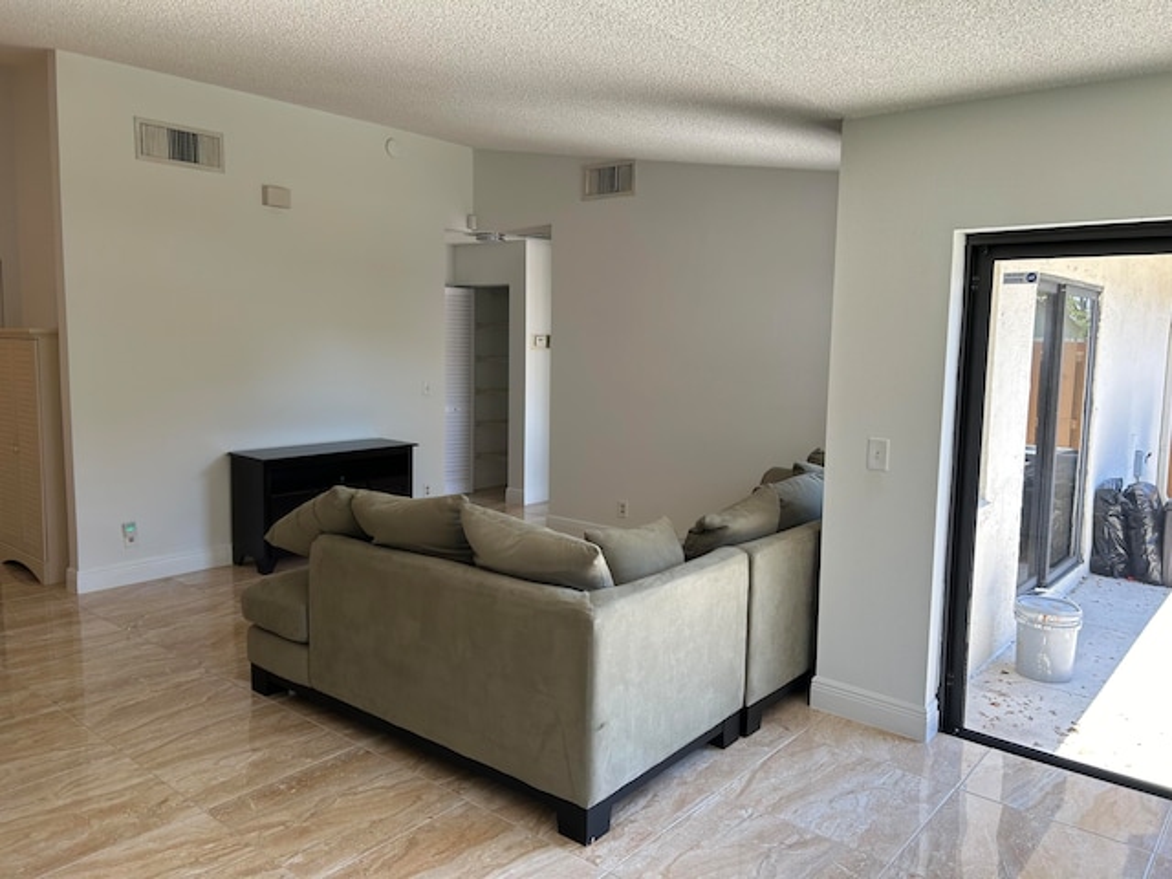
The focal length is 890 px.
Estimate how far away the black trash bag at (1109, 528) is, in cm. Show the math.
Endpoints: (1109, 483), (1109, 577)
Physical span ~ 34.9 cm
Span in pixels = 577 - 483 = 94 px
Distance from the camera = focal length * physical span / span in pixels = 890 * 34.9 / 94 = 330.4 cm
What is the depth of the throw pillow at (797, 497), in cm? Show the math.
Endpoints: (796, 473), (796, 527)
Physical span ~ 23.8 cm
Span in pixels = 527 - 473 = 54 px
Distance from the camera = focal length * physical span / span in pixels = 890 * 23.8 / 54 = 392.3 cm
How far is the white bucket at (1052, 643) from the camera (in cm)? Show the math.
Endpoints: (1048, 594), (1048, 683)
Physical span ~ 36.9 cm
Span in pixels = 683 - 594 = 89 px
Distance from the camera = focal length * physical span / span in pixels = 890 * 36.9 / 89 = 369.0 cm
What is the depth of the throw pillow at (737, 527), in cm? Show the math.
Endpoints: (683, 551), (781, 502)
Physical span ~ 43.6 cm
Span in pixels = sqrt((781 - 683)**2 + (551 - 502)**2) = 110 px
Distance from the camera = focal length * physical span / span in pixels = 890 * 43.6 / 110 = 352.8 cm
